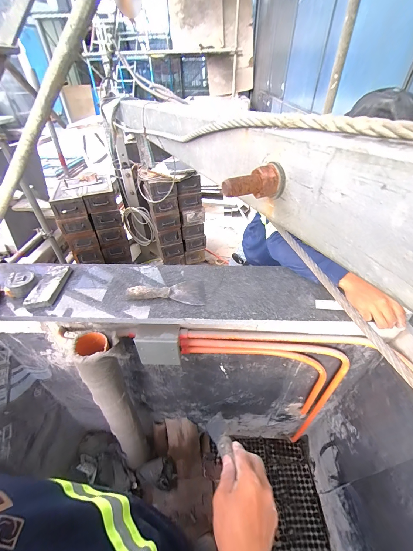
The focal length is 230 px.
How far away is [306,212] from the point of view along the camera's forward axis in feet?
0.597

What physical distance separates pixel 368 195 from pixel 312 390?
3.059 ft

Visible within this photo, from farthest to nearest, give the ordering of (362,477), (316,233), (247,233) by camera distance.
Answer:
(247,233) → (362,477) → (316,233)

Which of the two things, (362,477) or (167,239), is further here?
(167,239)

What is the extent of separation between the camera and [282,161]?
0.633 feet

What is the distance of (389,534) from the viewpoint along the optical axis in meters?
0.663

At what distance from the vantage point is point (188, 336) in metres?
0.647

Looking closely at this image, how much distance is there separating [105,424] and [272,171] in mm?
1512

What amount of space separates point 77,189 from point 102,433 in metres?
1.755

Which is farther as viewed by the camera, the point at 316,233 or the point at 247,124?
the point at 247,124

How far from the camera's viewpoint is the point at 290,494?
1132 millimetres

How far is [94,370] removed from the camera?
57.9 centimetres

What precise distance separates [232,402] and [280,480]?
589 mm

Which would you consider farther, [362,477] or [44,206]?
[44,206]

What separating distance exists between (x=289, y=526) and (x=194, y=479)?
0.470 metres

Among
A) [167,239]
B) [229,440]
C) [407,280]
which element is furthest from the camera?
[167,239]

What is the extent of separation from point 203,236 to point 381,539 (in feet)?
6.762

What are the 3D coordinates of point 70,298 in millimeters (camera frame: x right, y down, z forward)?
(-361, 61, 615)

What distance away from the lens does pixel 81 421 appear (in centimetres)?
120.6

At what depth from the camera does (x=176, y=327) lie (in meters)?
0.646

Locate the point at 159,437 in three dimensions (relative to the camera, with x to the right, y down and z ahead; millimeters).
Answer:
(-239, 826, 1183)

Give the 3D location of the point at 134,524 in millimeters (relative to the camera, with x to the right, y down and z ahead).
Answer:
(-89, 306, 285)

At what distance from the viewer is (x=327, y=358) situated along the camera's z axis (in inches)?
28.59
